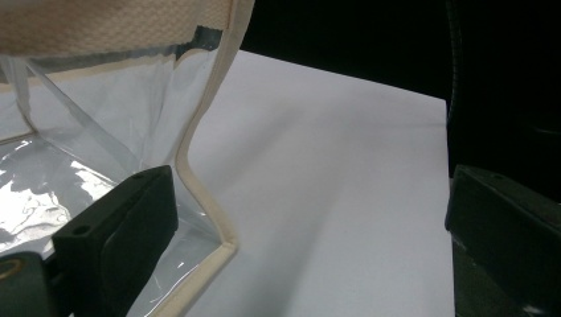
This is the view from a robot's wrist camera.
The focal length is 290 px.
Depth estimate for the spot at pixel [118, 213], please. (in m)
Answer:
0.064 meters.
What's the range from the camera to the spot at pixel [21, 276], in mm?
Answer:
49 millimeters.
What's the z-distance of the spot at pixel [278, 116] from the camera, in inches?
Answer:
15.1 inches.
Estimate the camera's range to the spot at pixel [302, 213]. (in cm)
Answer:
23.3 centimeters.
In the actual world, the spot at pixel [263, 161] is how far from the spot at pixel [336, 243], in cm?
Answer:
11.5 centimeters.
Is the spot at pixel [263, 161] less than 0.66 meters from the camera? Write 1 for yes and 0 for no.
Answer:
1
